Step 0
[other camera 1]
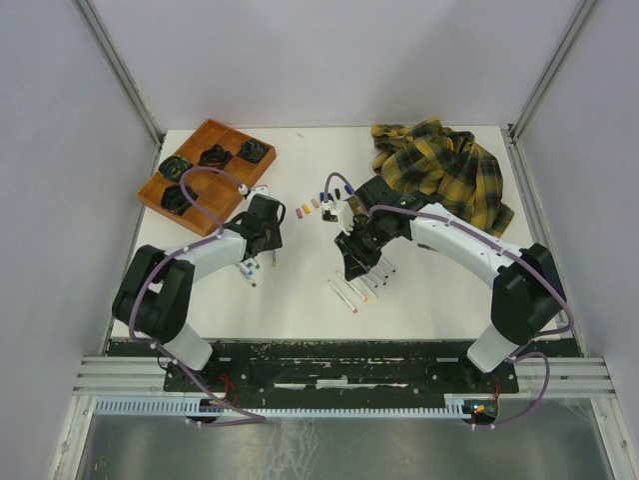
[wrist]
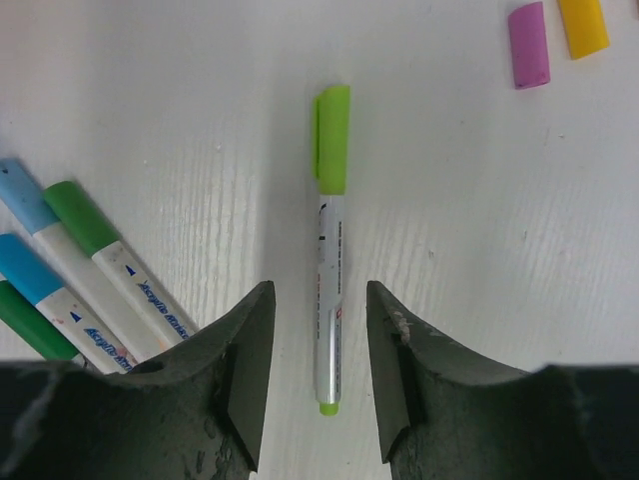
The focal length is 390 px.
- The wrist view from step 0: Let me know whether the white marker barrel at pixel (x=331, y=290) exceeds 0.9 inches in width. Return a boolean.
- False
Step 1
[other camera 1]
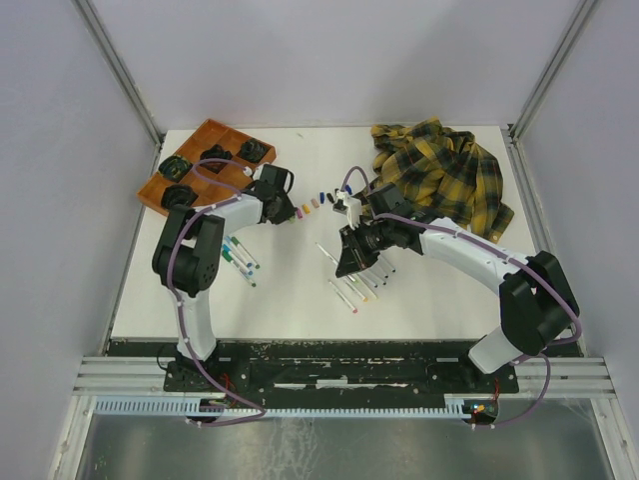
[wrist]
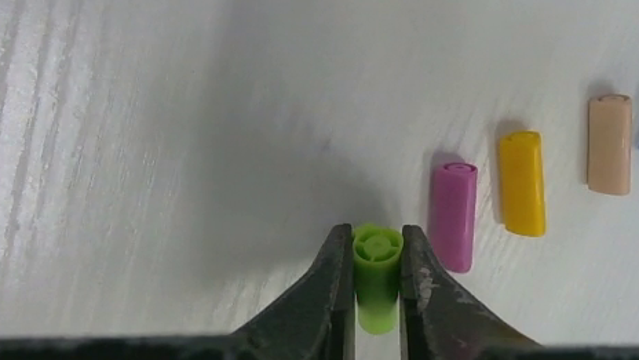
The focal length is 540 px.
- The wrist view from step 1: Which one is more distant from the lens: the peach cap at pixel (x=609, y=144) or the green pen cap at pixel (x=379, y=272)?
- The peach cap.
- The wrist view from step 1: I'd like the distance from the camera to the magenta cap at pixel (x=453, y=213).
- 6.0 inches.
